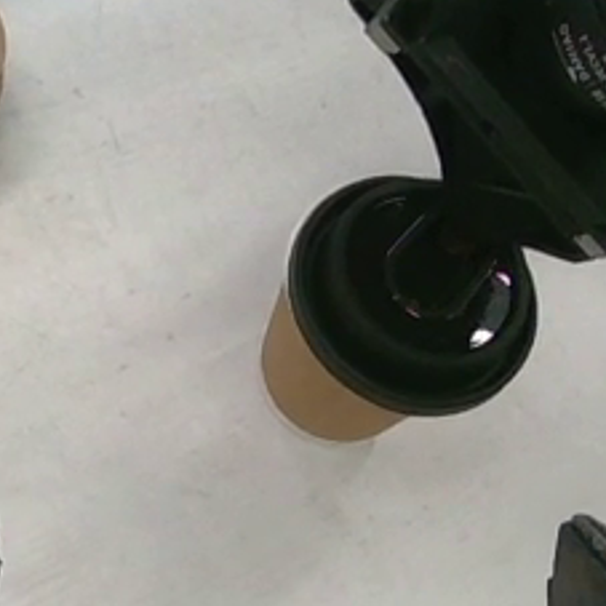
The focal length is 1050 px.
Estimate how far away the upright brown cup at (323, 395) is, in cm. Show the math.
True span ≈ 5.6 cm
Endpoints: (266, 332), (363, 439)
Span in the image = √((363 - 266)² + (439 - 332)²) = 144 px
Depth = focal length · true span / span in the image = 1050 · 5.6 / 144 = 40.8 cm
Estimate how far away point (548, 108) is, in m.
0.259
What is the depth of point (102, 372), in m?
0.424
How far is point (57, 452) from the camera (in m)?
0.408
